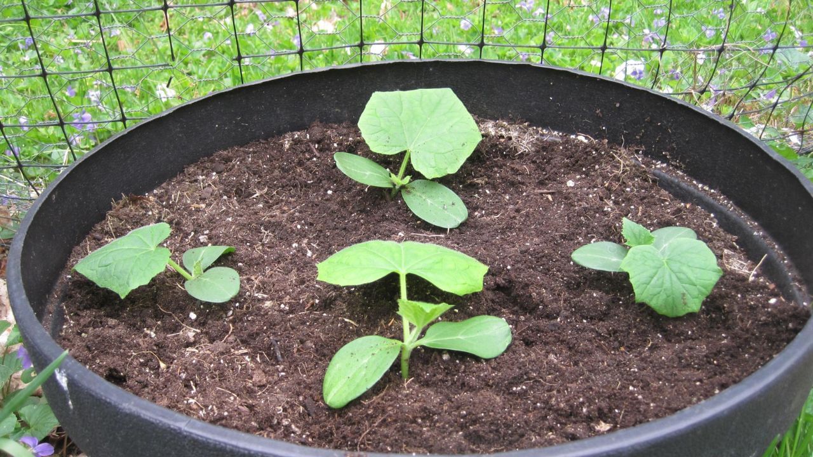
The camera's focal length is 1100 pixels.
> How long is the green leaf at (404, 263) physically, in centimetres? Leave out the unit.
7.8
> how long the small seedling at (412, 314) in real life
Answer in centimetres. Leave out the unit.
8.9
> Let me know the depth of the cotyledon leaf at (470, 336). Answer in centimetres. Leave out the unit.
50.9
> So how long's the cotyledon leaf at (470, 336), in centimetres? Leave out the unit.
4.3
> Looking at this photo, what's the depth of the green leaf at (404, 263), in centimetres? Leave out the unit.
51.0
